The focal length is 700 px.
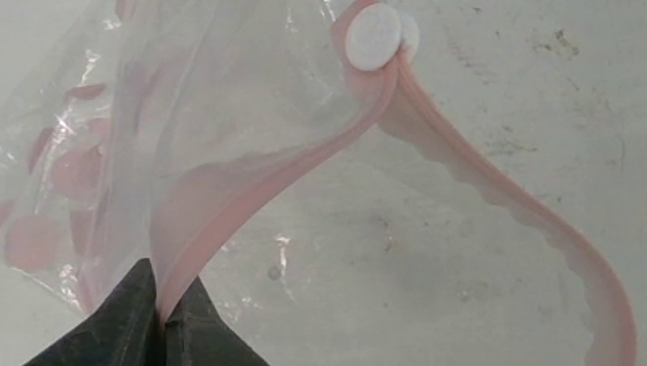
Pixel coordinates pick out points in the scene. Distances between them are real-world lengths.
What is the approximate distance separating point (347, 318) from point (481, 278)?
69 mm

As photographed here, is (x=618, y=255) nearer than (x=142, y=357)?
No

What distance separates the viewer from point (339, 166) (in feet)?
1.241

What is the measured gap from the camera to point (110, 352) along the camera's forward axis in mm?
89

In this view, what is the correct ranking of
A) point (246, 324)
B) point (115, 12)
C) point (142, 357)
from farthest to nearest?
point (115, 12), point (246, 324), point (142, 357)

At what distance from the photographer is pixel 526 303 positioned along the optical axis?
0.366 meters

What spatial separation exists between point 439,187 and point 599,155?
0.257 feet

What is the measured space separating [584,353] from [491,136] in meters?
0.115

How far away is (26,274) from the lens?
0.369 m

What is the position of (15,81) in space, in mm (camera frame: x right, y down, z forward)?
(-181, -60, 387)

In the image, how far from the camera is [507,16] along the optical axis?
15.35 inches

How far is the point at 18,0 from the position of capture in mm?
395

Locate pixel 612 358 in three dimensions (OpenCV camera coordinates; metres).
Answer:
(0.135, 0.084, 0.361)

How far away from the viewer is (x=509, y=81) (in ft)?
1.261

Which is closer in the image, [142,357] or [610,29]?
[142,357]

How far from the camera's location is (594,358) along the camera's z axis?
1.187 ft

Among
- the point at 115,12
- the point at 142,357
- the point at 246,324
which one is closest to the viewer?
the point at 142,357

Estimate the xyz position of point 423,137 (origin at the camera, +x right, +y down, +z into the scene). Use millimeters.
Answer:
(50, -23, 380)

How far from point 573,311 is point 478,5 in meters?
0.164

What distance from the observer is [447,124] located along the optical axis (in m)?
0.379

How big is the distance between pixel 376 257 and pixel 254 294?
6.6 centimetres

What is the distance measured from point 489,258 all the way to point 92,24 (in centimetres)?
25.2

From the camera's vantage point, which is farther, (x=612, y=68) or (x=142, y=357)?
(x=612, y=68)
